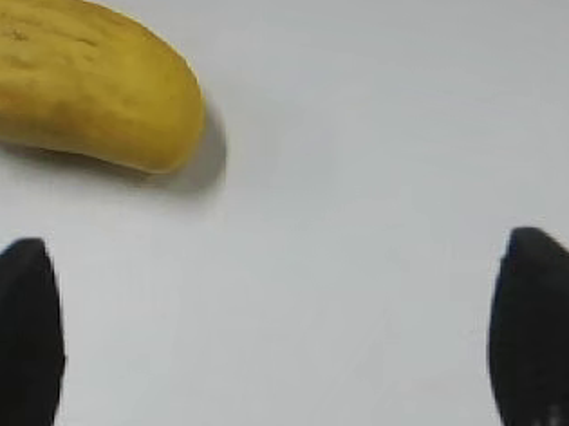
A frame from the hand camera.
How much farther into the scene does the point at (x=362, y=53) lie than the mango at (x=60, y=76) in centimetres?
6.3cm
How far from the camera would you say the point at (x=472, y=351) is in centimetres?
32.6cm
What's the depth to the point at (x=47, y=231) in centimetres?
34.4cm
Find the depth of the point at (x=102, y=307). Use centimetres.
33.2cm
